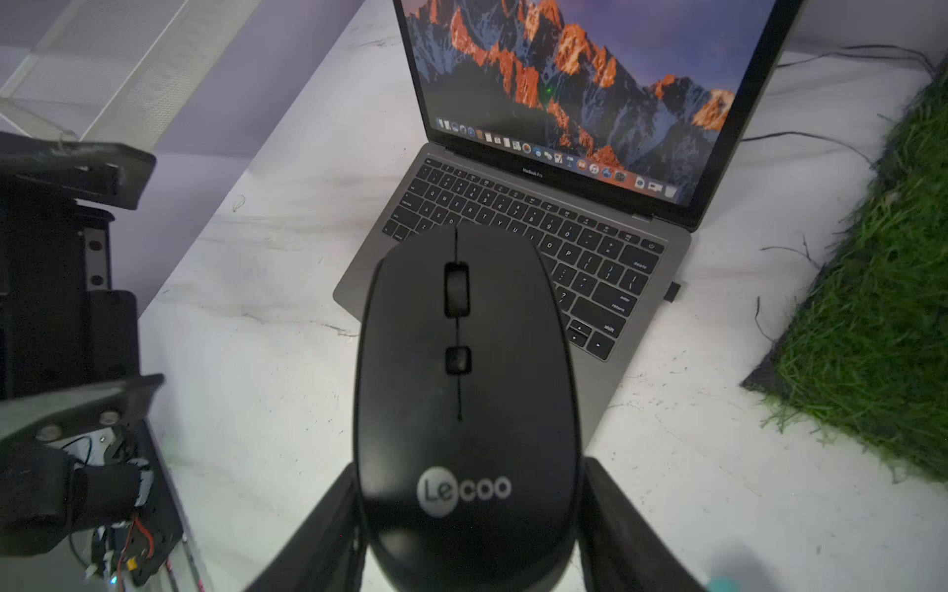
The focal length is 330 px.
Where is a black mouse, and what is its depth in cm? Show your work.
Pixel: (469, 453)
Edges: (355, 408), (577, 408)
Apparent size = 577 - 355 = 222 px
Physical size ≈ 5.3 cm
Distance from the camera = focal length × physical size / apparent size = 330 × 5.3 / 222 = 7.9 cm
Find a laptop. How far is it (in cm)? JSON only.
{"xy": [587, 105], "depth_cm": 25.6}
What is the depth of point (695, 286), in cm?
26.2
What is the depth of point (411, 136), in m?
0.437
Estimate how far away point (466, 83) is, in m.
0.315
